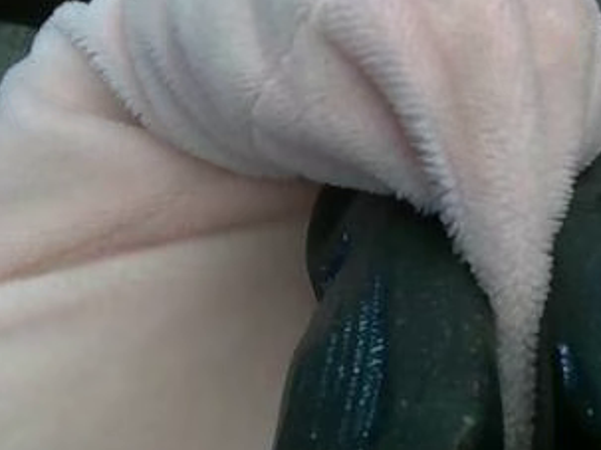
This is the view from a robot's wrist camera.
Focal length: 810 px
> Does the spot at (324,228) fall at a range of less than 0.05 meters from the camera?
no
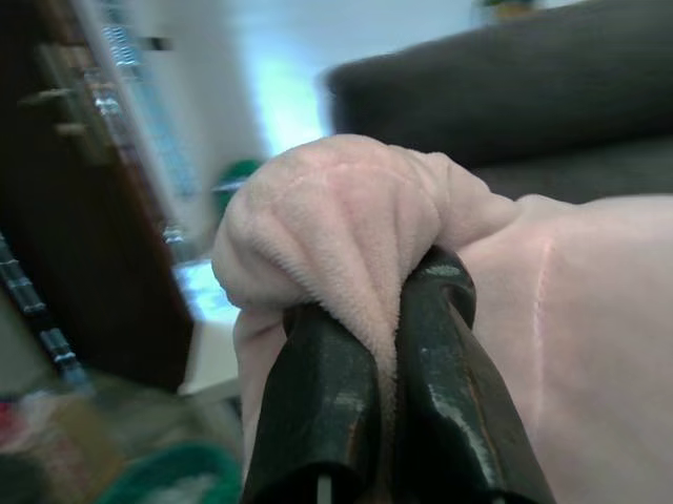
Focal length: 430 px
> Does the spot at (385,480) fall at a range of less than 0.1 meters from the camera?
yes
